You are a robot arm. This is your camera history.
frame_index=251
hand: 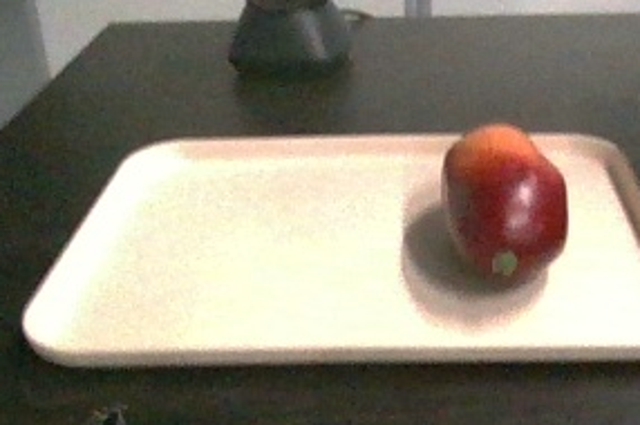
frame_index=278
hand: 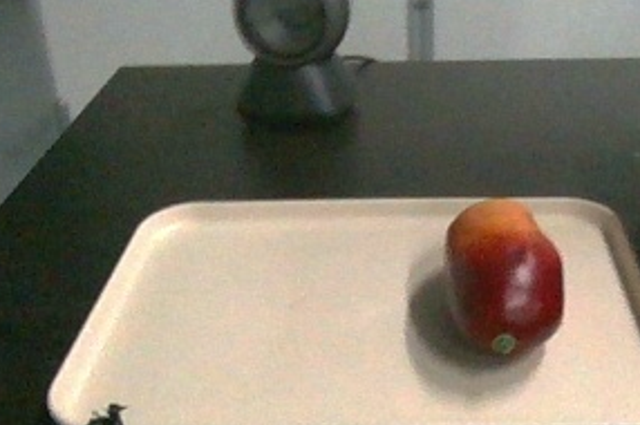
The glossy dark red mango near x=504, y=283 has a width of 6 cm.
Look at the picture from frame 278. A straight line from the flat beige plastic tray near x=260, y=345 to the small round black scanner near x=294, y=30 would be 33 cm long.
